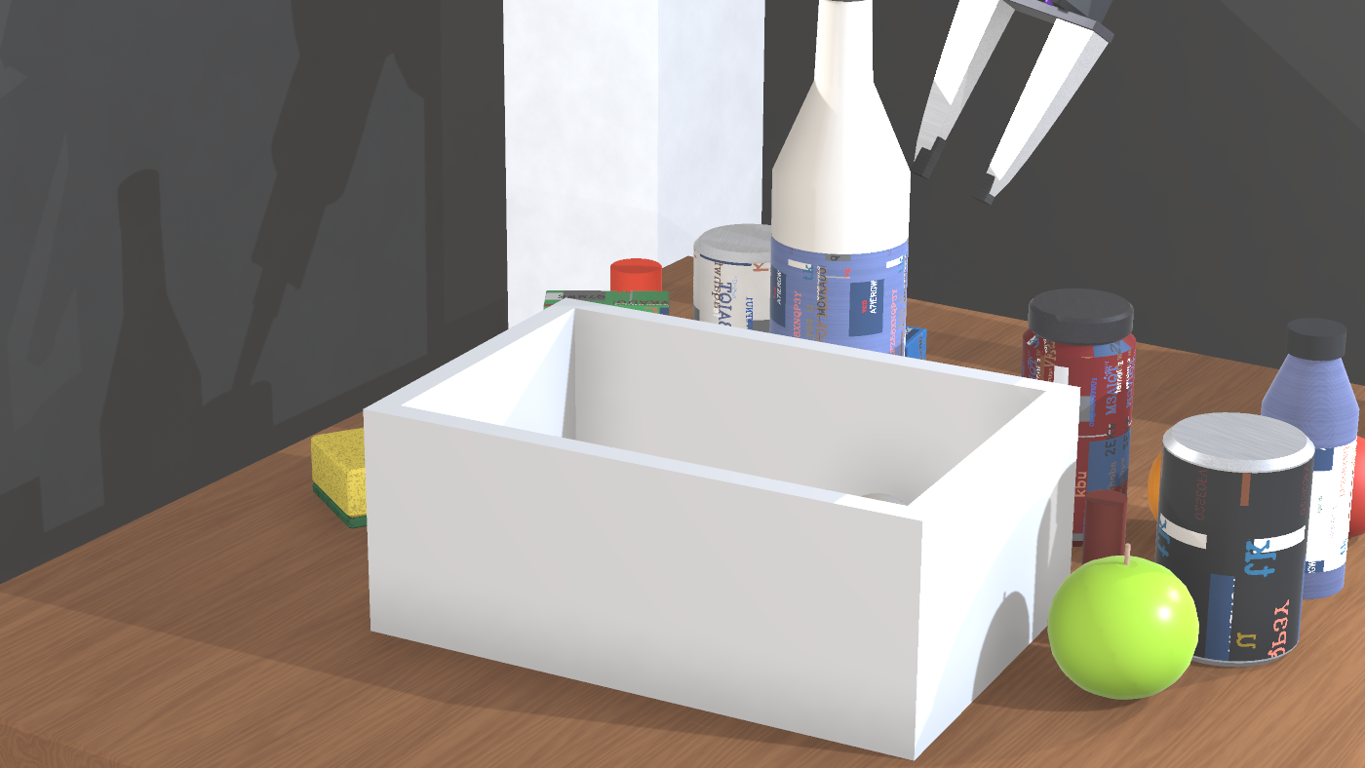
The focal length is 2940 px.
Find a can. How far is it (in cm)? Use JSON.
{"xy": [1237, 531], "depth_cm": 142.9}
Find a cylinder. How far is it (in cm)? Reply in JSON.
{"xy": [1104, 524], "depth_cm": 152.7}
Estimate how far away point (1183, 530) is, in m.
1.44
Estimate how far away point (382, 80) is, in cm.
202.2
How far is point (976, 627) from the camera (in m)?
1.41
